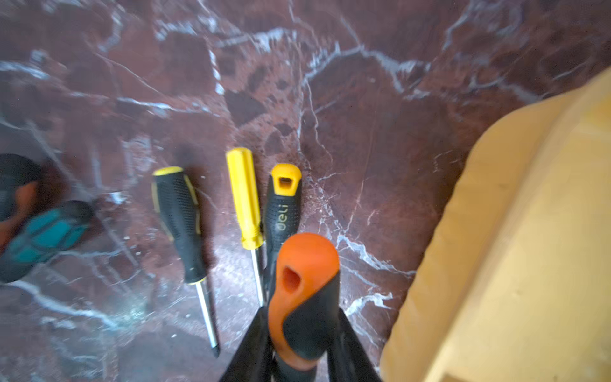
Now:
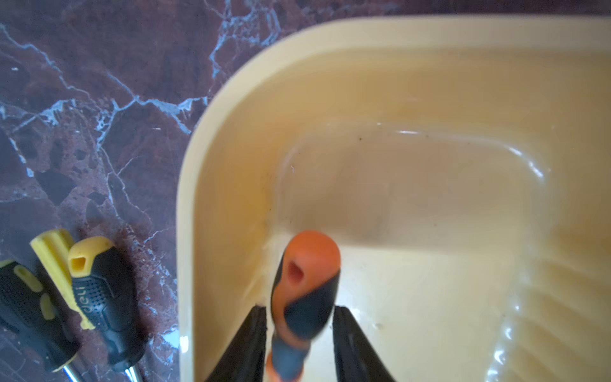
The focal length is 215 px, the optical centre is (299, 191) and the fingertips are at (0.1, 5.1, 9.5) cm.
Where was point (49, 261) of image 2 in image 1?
[238, 176]
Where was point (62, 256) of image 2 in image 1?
[250, 174]
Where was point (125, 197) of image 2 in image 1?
[314, 135]
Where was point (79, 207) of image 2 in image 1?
[261, 133]
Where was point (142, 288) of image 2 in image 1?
[300, 222]
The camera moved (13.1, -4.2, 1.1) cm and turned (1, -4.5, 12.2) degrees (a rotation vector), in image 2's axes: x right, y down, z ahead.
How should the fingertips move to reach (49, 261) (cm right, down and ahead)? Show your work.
In image 1: (238, 176)
Lens distortion: small
With the camera's turn undone = (238, 176) rotated by (-1, 4.5, -12.2) degrees = (254, 191)
Shift in x = 254 - 49 = 205 px
Pixels from centre = 254 - 299 = -45 px
Depth = (focal length × move right - pixels from centre × move ahead) / shift = (215 × 13.1 - (-45) × 1.1) / 205 = (2816.5 - (-49.5)) / 205 = 2866 / 205 = 14.0 cm
Right of the camera ≈ -16.4 cm
Down from the camera ≈ 4.3 cm
From the fingertips = (right, down, depth) - fingertips = (-16.4, 4.3, 14.0) - (0.1, 5.1, 9.5) = (-16.5, -0.8, 4.5) cm
Between the fingers? no
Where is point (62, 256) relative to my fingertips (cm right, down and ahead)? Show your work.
In image 1: (250, 174)
Lens distortion: small
With the camera's turn undone = (250, 174) rotated by (-1, 4.5, -12.2) degrees = (265, 187)
Shift in x = 265 - 62 = 203 px
Pixels from centre = 265 - 299 = -34 px
Depth = (focal length × move right - pixels from centre × move ahead) / shift = (215 × 13.1 - (-34) × 1.1) / 203 = (2816.5 - (-37.4)) / 203 = 2853.9 / 203 = 14.1 cm
Right of the camera ≈ -15.6 cm
Down from the camera ≈ 4.0 cm
From the fingertips = (right, down, depth) - fingertips = (-15.6, 4.0, 14.1) - (0.1, 5.1, 9.5) = (-15.7, -1.1, 4.6) cm
Between the fingers? no
